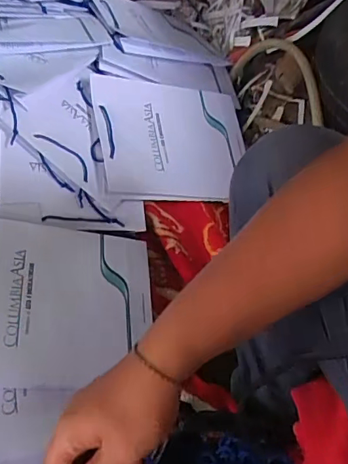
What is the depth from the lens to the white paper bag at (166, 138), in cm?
99.1
